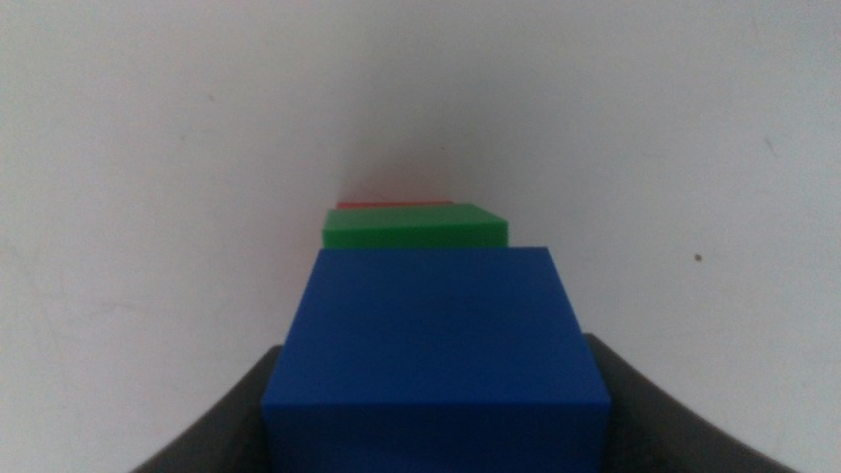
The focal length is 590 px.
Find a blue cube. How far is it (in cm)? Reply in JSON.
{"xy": [436, 379], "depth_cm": 10.5}
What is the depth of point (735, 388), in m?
0.293
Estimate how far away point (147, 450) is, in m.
0.264
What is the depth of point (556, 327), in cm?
12.2
